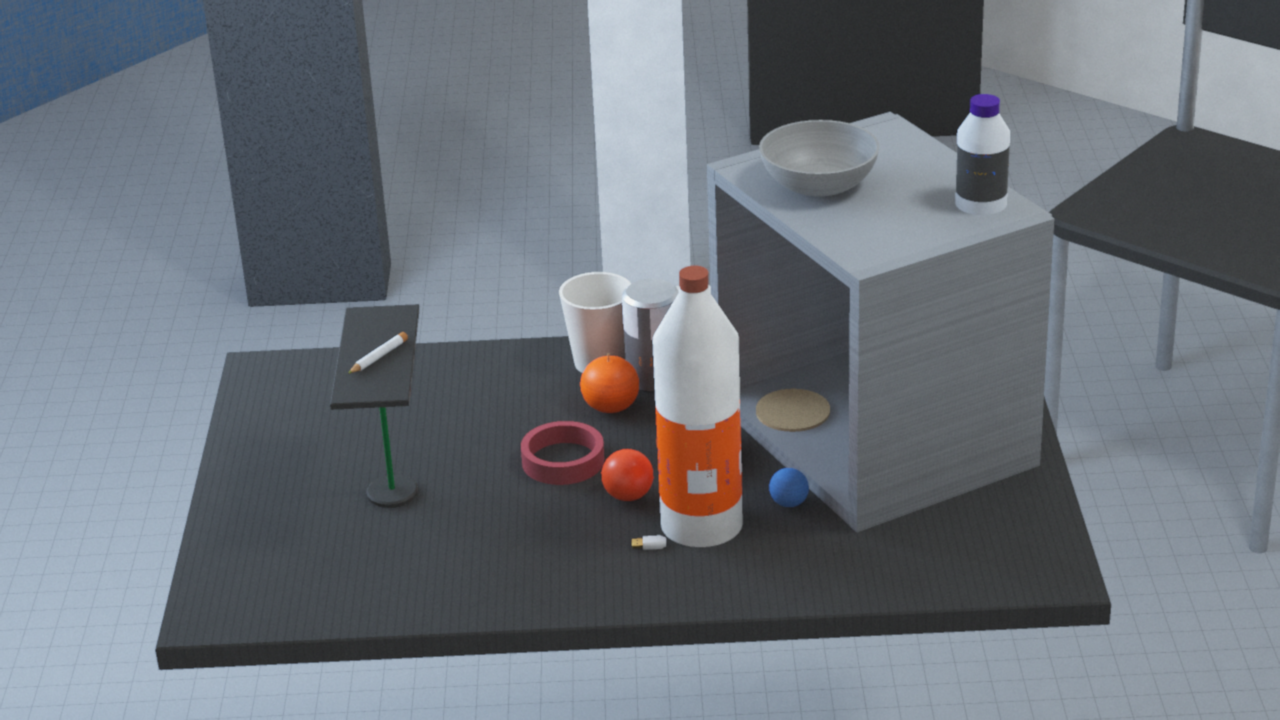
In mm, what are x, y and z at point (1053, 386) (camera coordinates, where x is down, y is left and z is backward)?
(42, -659, -3724)

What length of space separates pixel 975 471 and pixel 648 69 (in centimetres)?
162.6

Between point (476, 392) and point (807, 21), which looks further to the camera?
point (807, 21)

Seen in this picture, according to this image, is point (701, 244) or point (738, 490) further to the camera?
point (701, 244)

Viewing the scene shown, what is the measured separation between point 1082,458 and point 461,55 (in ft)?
6.72

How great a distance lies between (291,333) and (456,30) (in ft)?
4.51

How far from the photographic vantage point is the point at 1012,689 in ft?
10.96

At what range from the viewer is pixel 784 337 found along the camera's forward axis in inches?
107.08

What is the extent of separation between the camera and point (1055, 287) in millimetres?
3630

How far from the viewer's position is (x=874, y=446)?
8.057ft

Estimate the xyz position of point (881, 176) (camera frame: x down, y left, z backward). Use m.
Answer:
(-0.199, -0.262, -2.531)

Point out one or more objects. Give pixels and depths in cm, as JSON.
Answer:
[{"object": "coaster", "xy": [792, 410], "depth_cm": 267.3}]

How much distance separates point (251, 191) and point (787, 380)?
1.77 m

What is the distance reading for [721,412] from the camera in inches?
94.87

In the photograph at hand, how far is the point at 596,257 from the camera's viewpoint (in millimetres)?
4478

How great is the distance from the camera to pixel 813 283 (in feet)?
8.87

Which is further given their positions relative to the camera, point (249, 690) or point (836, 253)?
point (249, 690)

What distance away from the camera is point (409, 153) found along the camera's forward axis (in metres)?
4.89
